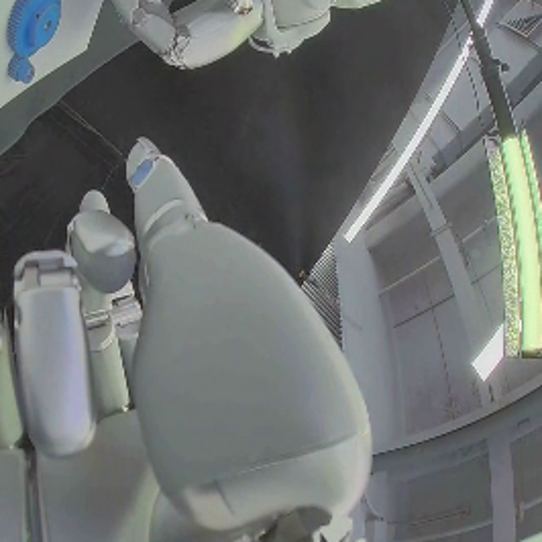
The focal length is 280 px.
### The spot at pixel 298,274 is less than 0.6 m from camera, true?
no

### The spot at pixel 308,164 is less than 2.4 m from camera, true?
yes

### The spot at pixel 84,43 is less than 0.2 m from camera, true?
no

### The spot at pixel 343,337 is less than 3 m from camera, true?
yes

